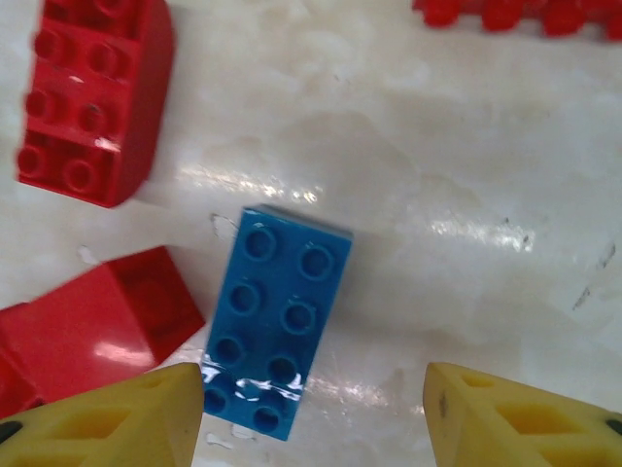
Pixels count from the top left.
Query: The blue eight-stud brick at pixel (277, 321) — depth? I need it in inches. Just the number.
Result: 4.3
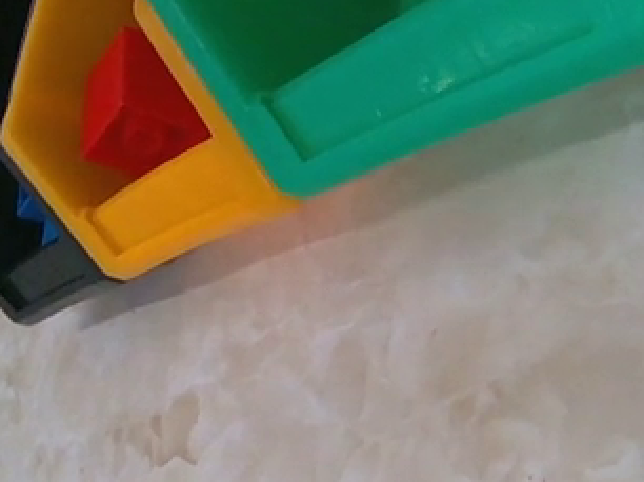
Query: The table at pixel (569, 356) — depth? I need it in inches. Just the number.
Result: 6.9
